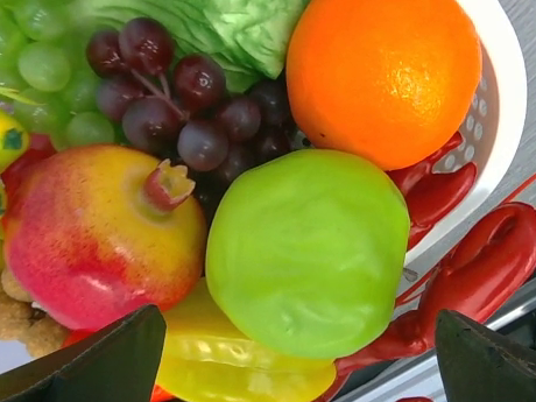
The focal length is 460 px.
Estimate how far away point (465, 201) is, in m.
0.222
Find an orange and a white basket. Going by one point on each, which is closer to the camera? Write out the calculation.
Orange: at (383, 56), depth ≈ 15.4 cm
White basket: at (492, 126), depth ≈ 20.4 cm
Depths: 15.4 < 20.4
Closer: orange
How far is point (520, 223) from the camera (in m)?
0.193
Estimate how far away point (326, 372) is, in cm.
21.7
